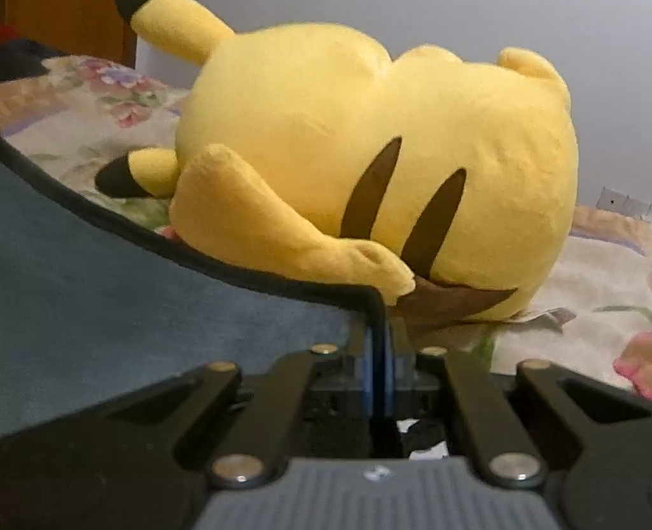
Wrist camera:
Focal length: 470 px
Quick one: depth of the towel at (x=59, y=273)?
A. 6.8 inches
B. 14.8 inches
C. 10.1 inches
D. 4.6 inches
=> A
How far off is pixel (x=415, y=480) from whoever took this picture?
A. 4.1 inches
B. 2.2 inches
=> B
Less than 28 inches between the lens and pixel (x=506, y=362)?
A. No
B. Yes
=> B
Looking at this photo, is pixel (x=555, y=453) or pixel (x=525, y=339) farther from where the picture was taken?
A. pixel (x=525, y=339)
B. pixel (x=555, y=453)
=> A
Of pixel (x=513, y=54) and pixel (x=478, y=169), which one is farther from the camera?
A. pixel (x=513, y=54)
B. pixel (x=478, y=169)
=> A
In three-dimensional space, how far apart are pixel (x=513, y=54) and the towel at (x=59, y=273)?
A. 7.4 inches
B. 16.0 inches
C. 3.5 inches
=> B
So how far away from us is pixel (x=77, y=8) in this picture?
A. 142.2 inches
B. 101.2 inches
C. 72.0 inches
D. 51.3 inches
=> D
Compute the norm of the vector from pixel (x=77, y=8) to pixel (x=478, y=169).
A. 27.5 inches
B. 63.4 inches
C. 41.8 inches
=> B
